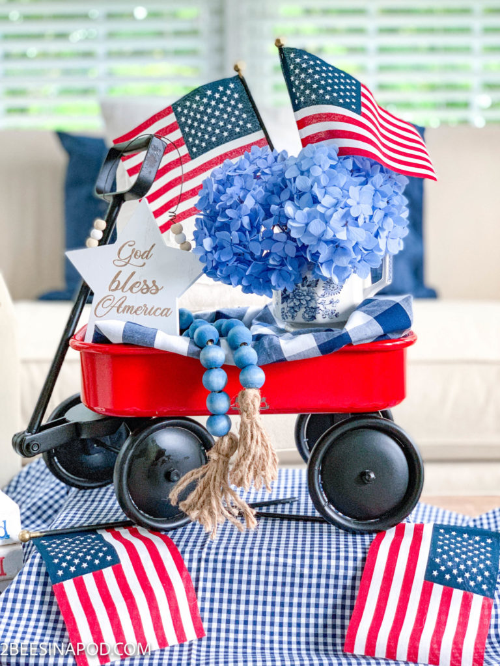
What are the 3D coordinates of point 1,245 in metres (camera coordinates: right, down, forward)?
(-0.71, -0.25, 2.02)

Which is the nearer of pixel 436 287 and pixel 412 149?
pixel 412 149

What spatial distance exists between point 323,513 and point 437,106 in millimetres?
2008

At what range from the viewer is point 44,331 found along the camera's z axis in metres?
1.58

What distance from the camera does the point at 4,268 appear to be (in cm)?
203

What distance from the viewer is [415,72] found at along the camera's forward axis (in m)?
2.46

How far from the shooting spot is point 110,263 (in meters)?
0.88

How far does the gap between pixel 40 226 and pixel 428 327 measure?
44.9 inches

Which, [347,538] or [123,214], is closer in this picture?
[347,538]

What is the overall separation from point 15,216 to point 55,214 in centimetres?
11

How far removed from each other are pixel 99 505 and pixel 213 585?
0.26m

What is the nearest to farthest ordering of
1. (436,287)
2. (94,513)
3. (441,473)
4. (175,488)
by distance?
(175,488) → (94,513) → (441,473) → (436,287)

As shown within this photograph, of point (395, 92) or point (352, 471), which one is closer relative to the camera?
point (352, 471)

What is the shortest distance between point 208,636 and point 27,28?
227 cm

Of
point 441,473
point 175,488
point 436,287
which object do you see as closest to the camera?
point 175,488

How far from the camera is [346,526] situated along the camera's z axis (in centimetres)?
91

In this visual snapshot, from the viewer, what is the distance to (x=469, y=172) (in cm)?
199

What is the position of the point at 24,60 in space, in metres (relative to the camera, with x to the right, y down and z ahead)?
(-0.79, -0.96, 2.48)

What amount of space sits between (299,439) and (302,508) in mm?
110

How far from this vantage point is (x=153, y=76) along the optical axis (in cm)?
251

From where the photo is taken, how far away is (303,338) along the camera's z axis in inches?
32.4

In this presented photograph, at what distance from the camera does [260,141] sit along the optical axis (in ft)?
3.31

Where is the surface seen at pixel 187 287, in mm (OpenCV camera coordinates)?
(-78, -56, 875)
